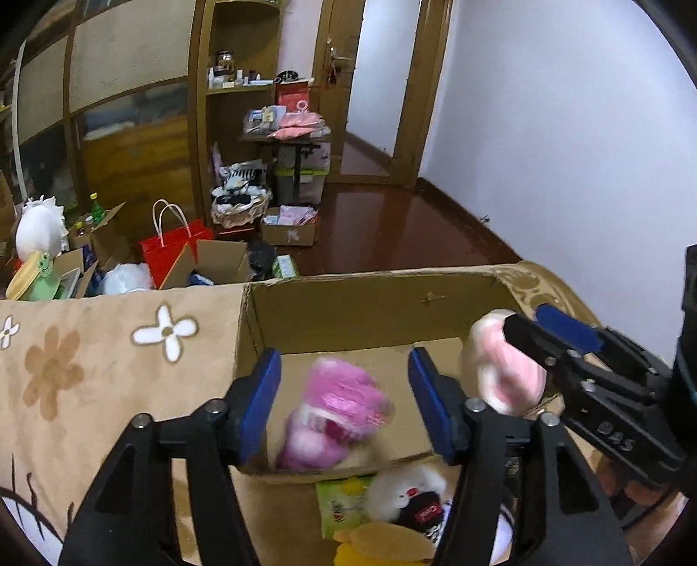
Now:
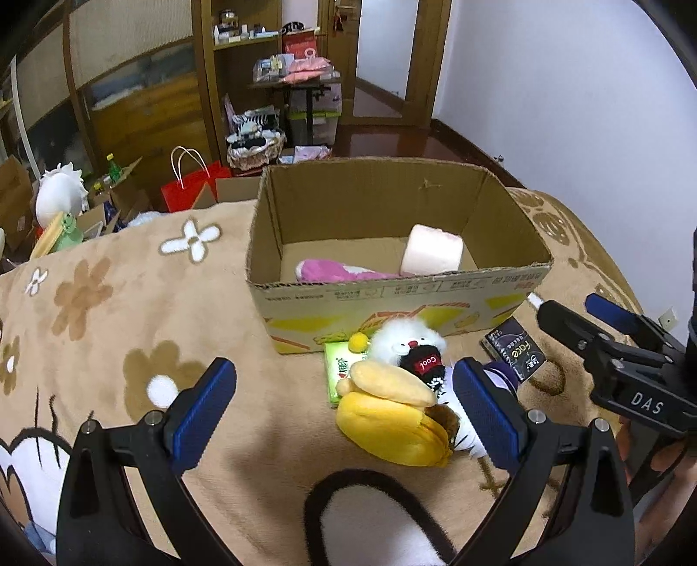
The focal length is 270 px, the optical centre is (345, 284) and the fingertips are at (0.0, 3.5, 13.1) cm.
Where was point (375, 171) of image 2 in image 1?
[372, 287]
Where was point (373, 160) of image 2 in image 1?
[371, 276]
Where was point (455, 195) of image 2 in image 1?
[458, 303]
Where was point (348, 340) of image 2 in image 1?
[341, 481]
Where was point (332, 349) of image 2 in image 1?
[323, 487]
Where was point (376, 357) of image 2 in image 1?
[374, 513]
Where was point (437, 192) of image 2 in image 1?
[439, 302]
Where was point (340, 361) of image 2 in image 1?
[334, 503]
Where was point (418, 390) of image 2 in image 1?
[419, 551]
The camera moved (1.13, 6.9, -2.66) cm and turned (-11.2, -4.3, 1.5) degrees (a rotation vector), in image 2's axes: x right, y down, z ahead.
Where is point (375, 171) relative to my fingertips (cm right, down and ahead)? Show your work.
In image 1: (372, 287)
Lens distortion: too large to triangulate
Depth by eye: about 24.8 cm
Right of the camera: about 3.0 cm
Down from the camera: about -11.2 cm
Offset = (right, down, depth) - fingertips = (3.0, -11.2, 24.8) - (0.0, 3.5, 13.1) = (3.0, -14.7, 11.7) cm
Would closing now pinch that exact spot? no
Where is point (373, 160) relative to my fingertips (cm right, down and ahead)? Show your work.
In image 1: (371, 276)
Lens distortion: too large to triangulate
Depth by eye: about 23.9 cm
Right of the camera: about 2.7 cm
Down from the camera: about -12.0 cm
Offset = (right, down, depth) - fingertips = (2.7, -12.0, 23.9) - (0.0, 3.5, 13.1) = (2.7, -15.5, 10.8) cm
Would closing now pinch that exact spot? no
